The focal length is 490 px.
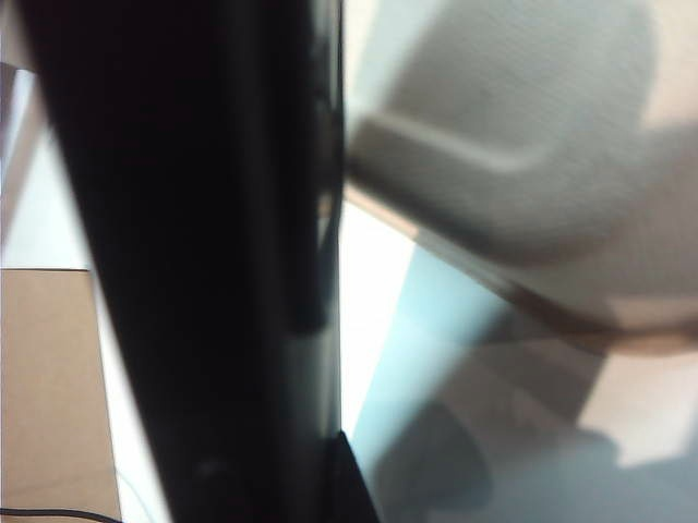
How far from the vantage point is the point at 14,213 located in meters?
0.736

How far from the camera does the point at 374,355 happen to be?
173 mm

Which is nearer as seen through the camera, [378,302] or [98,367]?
[378,302]

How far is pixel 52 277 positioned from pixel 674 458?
1.349 ft

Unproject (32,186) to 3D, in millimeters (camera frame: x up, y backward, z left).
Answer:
(95, -647, 420)

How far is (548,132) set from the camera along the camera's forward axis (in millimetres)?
130

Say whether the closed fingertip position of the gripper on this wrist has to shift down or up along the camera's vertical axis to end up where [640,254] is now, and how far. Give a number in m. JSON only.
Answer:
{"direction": "up", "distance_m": 0.038}

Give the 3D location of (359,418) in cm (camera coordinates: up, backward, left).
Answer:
(-5.7, -17.7, -0.1)

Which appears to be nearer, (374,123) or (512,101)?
(512,101)

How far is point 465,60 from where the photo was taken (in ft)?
0.491

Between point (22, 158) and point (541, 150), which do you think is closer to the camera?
point (541, 150)

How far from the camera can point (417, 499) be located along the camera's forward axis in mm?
157

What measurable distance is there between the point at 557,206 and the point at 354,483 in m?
0.085

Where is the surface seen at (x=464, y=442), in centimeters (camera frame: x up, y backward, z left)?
(-5.3, -14.5, -3.2)

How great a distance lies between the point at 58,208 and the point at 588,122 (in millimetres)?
560

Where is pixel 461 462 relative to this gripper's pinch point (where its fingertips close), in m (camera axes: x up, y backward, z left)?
(-0.022, -0.049, -0.040)

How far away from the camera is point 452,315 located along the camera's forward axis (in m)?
0.150

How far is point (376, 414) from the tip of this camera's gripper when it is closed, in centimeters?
7.9

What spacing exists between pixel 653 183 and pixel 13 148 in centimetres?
87.1

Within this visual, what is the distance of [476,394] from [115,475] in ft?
0.987

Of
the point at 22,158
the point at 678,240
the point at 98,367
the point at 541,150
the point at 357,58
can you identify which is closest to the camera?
the point at 678,240

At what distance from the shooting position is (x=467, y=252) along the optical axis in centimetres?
14.7

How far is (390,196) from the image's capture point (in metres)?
0.171

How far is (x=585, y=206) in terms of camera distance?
122 mm

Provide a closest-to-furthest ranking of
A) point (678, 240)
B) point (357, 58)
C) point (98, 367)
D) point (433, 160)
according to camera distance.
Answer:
point (678, 240) → point (433, 160) → point (357, 58) → point (98, 367)

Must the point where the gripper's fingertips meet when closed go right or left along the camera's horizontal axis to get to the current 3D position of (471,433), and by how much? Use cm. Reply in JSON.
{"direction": "right", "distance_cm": 4.2}

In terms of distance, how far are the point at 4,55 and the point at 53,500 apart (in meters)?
0.496
